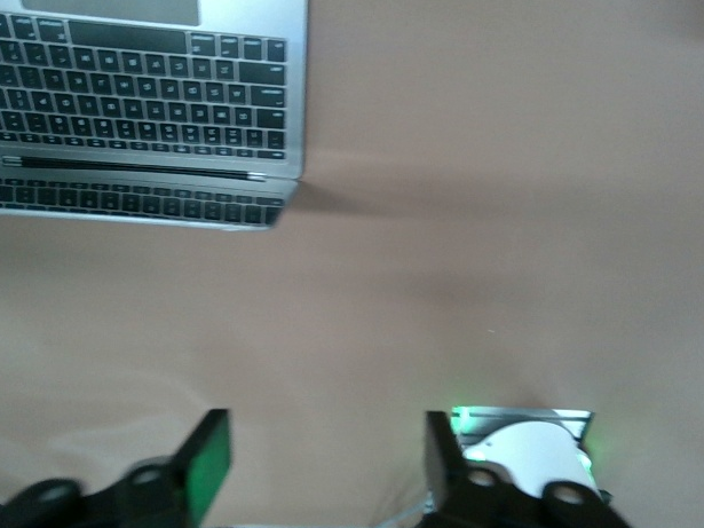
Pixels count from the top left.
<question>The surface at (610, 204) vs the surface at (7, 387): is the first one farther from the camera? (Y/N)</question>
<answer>N</answer>
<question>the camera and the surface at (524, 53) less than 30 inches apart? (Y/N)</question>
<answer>Y</answer>
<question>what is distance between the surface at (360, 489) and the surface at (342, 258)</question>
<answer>15.0 inches</answer>
